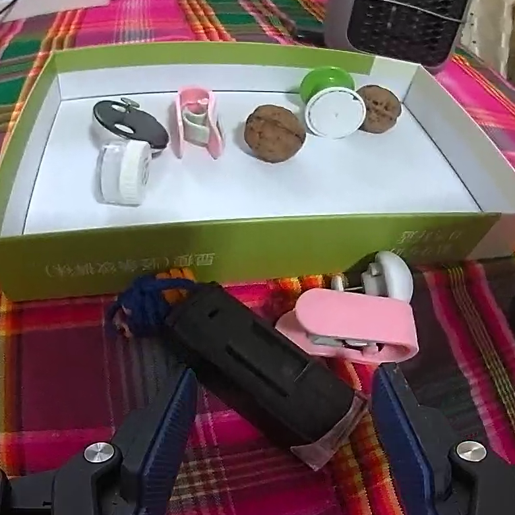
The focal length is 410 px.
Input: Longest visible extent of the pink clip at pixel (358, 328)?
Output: 47 mm
